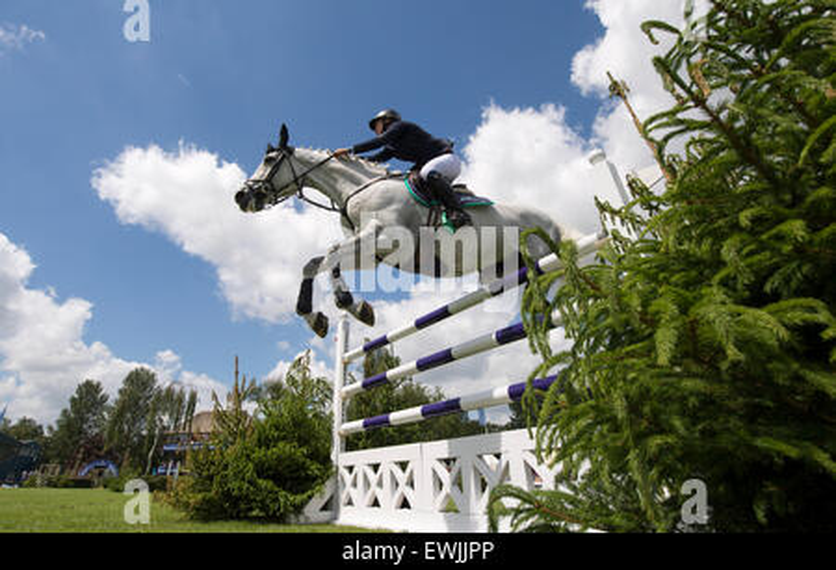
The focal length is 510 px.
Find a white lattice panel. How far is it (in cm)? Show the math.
Location: (431, 483)
Opposite edges: (309, 505), (552, 470)
Span in pixels = sqrt((552 - 309)**2 + (505 - 470)**2) = 246 px
Actual span ~ 161.2 cm
Depth = focal length * actual span / span in pixels = 510 * 161.2 / 246 = 334.2 cm
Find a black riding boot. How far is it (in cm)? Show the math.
Location: (448, 201)
Opposite edges: (430, 173), (465, 225)
Span in pixels = sqrt((465 - 430)**2 + (225 - 173)**2) = 63 px
Actual span ~ 48.1 cm
Depth = focal length * actual span / span in pixels = 510 * 48.1 / 63 = 389.4 cm
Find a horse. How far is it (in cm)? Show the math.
Location: (385, 225)
Opposite edges: (236, 195), (548, 251)
Span in pixels = sqrt((548 - 236)**2 + (251 - 195)**2) = 317 px
Actual span ~ 255.9 cm
Depth = focal length * actual span / span in pixels = 510 * 255.9 / 317 = 411.7 cm
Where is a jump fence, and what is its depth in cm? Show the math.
Location: (444, 463)
Opposite edges: (366, 526), (612, 166)
Span in pixels = sqrt((612 - 366)**2 + (526 - 166)**2) = 436 px
Actual span ~ 287.5 cm
Depth = focal length * actual span / span in pixels = 510 * 287.5 / 436 = 336.3 cm
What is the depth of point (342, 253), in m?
4.042
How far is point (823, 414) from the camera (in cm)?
127.4
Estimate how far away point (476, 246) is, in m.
3.986
